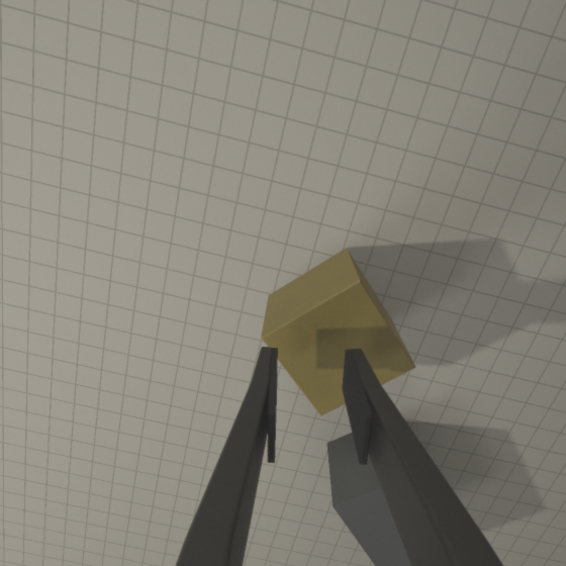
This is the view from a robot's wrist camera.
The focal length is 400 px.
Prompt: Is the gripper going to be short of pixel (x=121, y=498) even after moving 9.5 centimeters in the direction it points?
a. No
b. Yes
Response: a.

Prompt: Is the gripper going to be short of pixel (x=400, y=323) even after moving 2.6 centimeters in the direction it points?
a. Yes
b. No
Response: a.

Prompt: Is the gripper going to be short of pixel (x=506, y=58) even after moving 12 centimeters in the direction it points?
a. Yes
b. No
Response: b.

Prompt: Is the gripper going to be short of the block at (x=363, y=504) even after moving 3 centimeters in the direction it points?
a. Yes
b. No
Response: b.

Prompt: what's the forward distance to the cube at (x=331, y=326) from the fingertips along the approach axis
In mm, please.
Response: 13 millimeters

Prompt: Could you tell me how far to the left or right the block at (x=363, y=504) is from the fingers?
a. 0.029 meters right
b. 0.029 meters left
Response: a.

